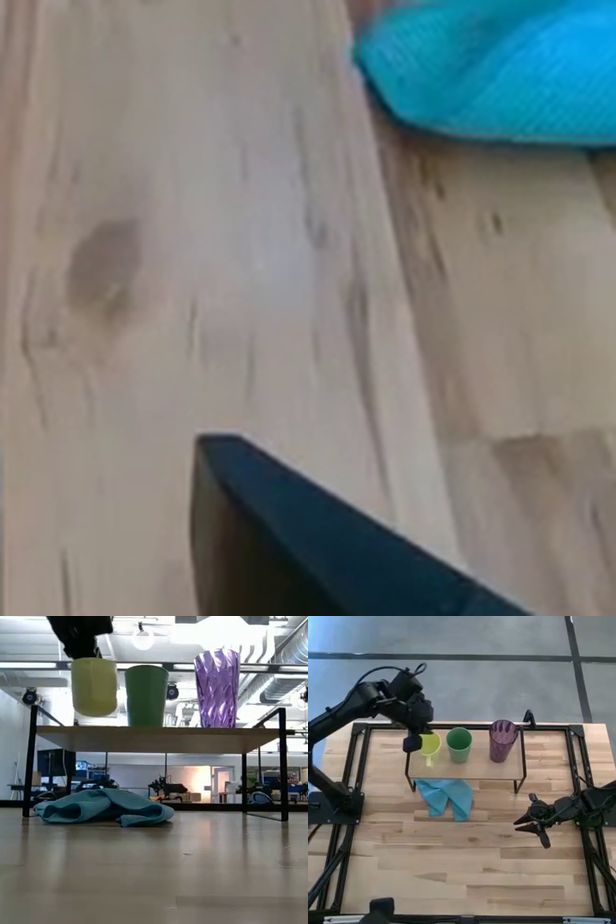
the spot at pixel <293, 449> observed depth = 24.5 cm
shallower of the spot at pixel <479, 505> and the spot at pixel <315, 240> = The spot at pixel <479, 505>
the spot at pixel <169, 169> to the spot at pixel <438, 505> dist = 11.3 cm
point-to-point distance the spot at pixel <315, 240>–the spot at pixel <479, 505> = 7.6 cm
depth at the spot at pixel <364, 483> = 24.0 cm
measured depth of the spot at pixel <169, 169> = 30.3 cm
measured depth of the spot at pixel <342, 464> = 24.3 cm
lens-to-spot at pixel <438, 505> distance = 23.6 cm
